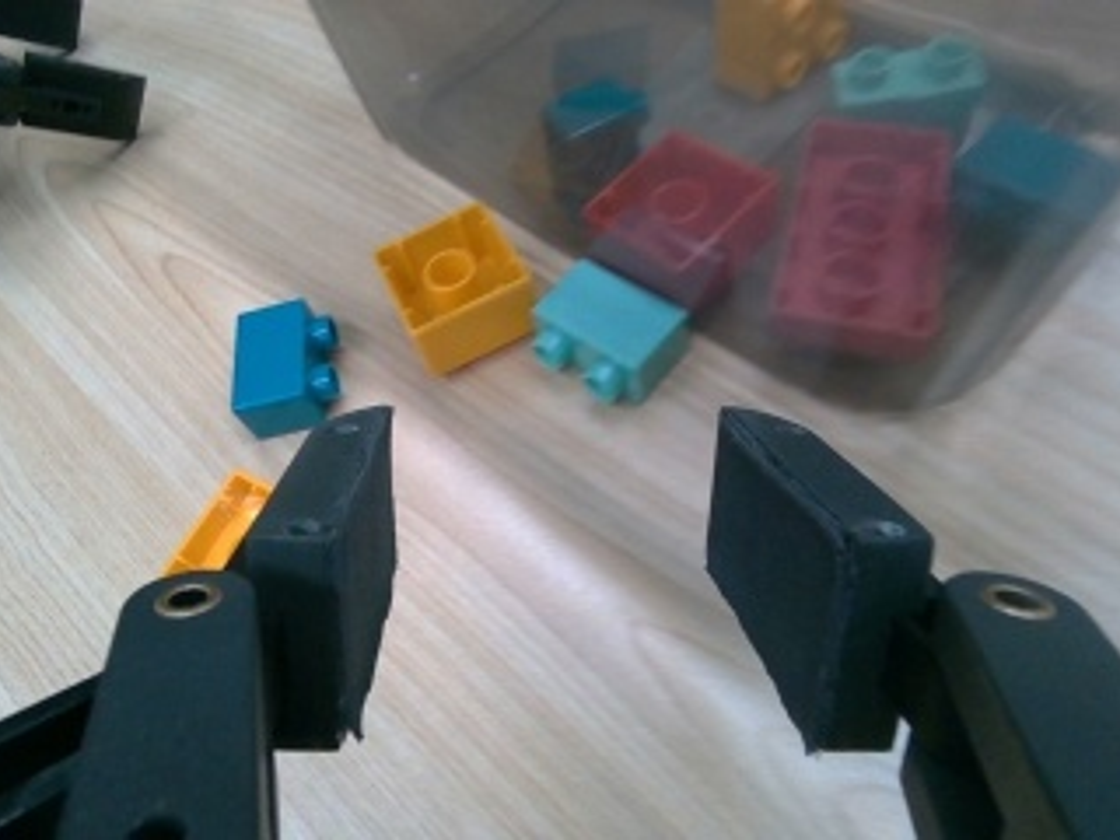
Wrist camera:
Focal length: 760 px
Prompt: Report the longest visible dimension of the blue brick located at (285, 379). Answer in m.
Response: The true length of the blue brick located at (285, 379), not its pixel size, is 0.034 meters.

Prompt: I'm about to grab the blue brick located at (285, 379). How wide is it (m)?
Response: The true width of the blue brick located at (285, 379) is 0.024 meters.

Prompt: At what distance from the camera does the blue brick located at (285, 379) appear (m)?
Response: In camera coordinates, the blue brick located at (285, 379) has a depth of 0.188 meters.

